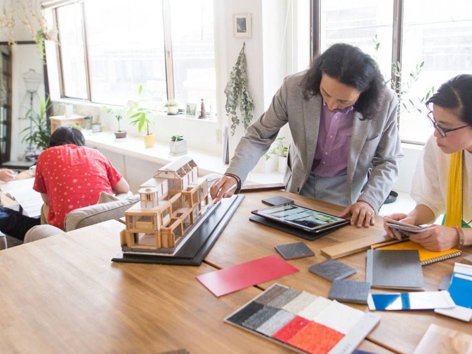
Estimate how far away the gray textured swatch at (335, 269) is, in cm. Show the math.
Edges: (308, 268), (356, 272)
Physical span ≈ 13.6 cm
Span in pixels = √((356 − 308)² + (272 − 268)²) = 48 px
Focal length ≈ 460 px
Depth = focal length × physical span / span in pixels = 460 × 13.6 / 48 = 130.3 cm
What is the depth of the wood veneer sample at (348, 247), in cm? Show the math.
Edges: (323, 255), (384, 237)
Physical span ≈ 20.0 cm
Span in pixels = √((384 − 323)² + (255 − 237)²) = 64 px
Depth = focal length × physical span / span in pixels = 460 × 20.0 / 64 = 143.8 cm
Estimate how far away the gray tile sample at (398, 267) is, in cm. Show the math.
Edges: (365, 269), (422, 270)
Physical span ≈ 16.0 cm
Span in pixels = √((422 − 365)² + (270 − 269)²) = 57 px
Depth = focal length × physical span / span in pixels = 460 × 16.0 / 57 = 129.1 cm
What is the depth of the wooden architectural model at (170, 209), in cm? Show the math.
Edges: (192, 159), (122, 250)
Physical span ≈ 36.2 cm
Span in pixels = √((192 − 122)² + (250 − 159)²) = 115 px
Depth = focal length × physical span / span in pixels = 460 × 36.2 / 115 = 144.8 cm
